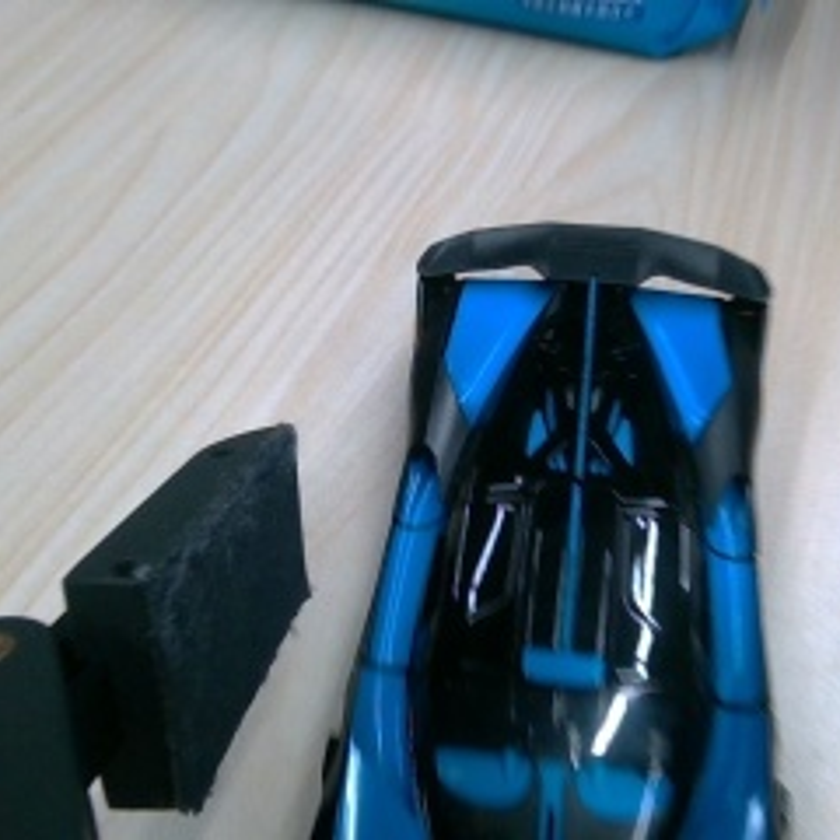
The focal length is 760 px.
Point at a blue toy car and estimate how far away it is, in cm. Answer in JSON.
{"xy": [558, 705], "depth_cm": 11.1}
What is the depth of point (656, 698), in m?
0.112
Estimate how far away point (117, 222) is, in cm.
20.5
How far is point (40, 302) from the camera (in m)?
0.190
